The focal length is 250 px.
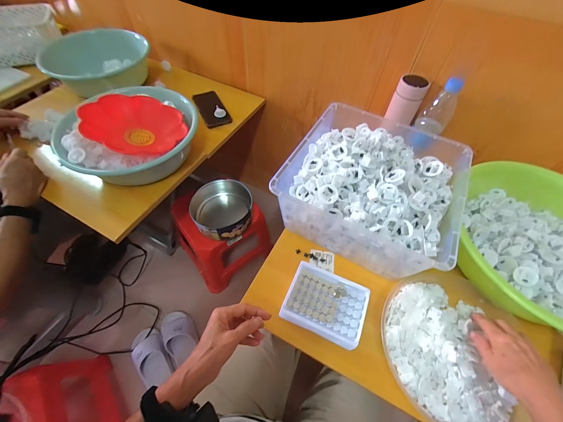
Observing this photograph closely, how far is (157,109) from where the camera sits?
644 millimetres

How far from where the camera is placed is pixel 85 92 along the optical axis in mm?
839

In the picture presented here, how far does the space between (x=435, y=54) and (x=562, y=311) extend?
52.9 centimetres

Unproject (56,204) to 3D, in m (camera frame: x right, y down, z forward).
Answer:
(-0.596, -0.018, 0.651)

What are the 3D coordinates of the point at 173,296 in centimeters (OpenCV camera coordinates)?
(-42.7, 33.7, 97.4)

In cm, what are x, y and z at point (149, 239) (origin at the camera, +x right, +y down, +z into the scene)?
(-56.4, 12.3, 105.5)

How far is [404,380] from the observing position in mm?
377

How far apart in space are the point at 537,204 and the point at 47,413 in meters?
1.116

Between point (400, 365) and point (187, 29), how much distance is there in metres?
1.026

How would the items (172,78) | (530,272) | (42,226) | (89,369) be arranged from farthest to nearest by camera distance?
(172,78)
(89,369)
(42,226)
(530,272)

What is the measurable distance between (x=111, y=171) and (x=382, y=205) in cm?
56.7

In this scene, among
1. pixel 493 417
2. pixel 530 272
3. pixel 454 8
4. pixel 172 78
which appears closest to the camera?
pixel 493 417

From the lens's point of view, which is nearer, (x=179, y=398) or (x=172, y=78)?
(x=179, y=398)

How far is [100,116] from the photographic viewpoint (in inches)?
22.68

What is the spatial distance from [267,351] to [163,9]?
3.249 feet

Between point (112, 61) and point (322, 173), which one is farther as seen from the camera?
point (112, 61)

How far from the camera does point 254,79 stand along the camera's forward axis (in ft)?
2.635

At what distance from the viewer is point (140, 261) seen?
985mm

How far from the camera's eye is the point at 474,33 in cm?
47.1

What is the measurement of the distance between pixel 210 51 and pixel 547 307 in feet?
3.399

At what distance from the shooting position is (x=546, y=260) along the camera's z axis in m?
0.447

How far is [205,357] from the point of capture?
1.011 ft
